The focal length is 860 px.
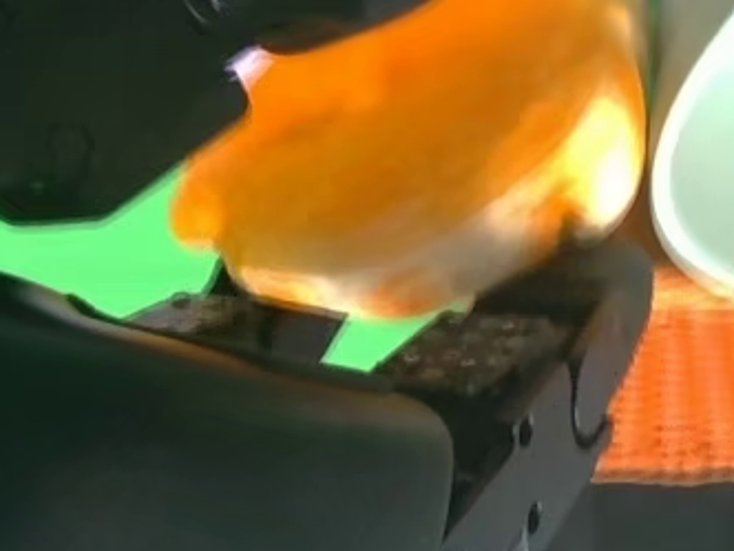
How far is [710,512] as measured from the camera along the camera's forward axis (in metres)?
0.878

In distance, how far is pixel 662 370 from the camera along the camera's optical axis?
39.1cm

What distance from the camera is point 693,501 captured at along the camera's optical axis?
2.885 feet

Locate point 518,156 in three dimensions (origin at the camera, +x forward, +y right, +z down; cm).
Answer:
(10.7, 1.9, -1.5)

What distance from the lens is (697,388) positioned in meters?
0.394

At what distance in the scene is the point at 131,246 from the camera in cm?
36.3

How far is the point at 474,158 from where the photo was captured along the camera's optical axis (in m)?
0.107

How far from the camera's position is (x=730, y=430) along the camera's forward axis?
394mm

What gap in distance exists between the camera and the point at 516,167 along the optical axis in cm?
10.7

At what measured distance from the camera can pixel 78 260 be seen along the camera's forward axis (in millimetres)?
371
